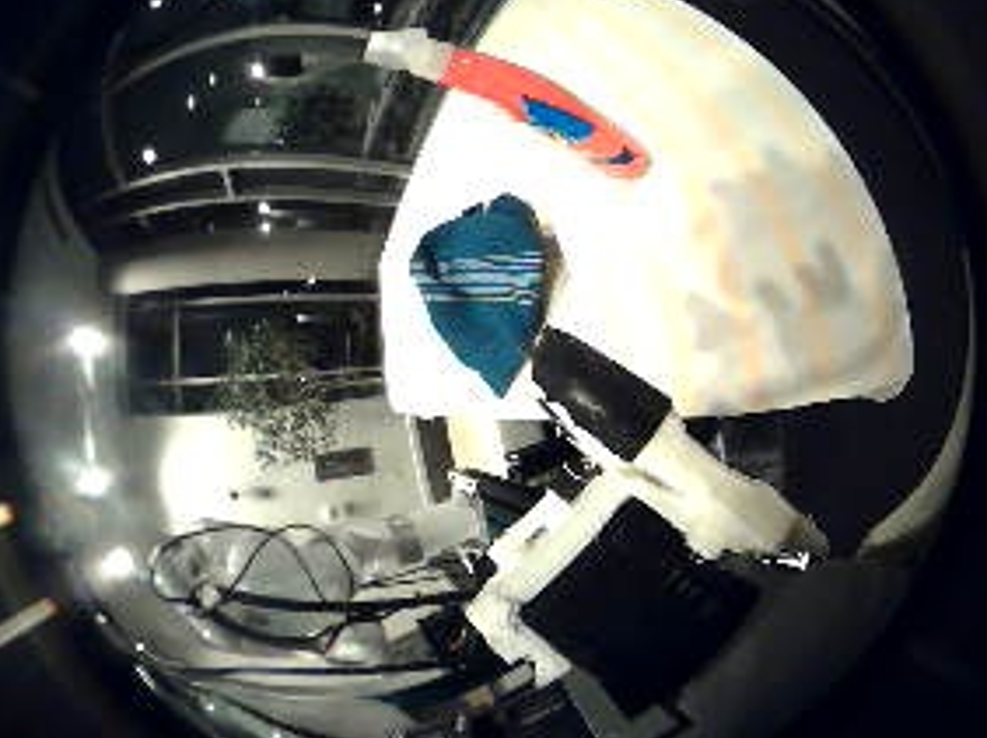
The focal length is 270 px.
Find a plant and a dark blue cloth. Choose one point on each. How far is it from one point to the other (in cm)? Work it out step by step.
Plant: pixel (274, 393), depth ≈ 176.2 cm
Dark blue cloth: pixel (477, 267), depth ≈ 36.1 cm
Difference across the image ≈ 185.9 cm
Depth difference = 176.2 - 36.1 = 140.1 cm
Total distance = sqrt(difference across the image^2 + depth difference^2) = sqrt(185.9^2 + 140.1^2) = 232.8 cm
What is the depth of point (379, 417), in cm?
292.3
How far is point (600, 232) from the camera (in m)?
0.285
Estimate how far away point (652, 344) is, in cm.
24.1
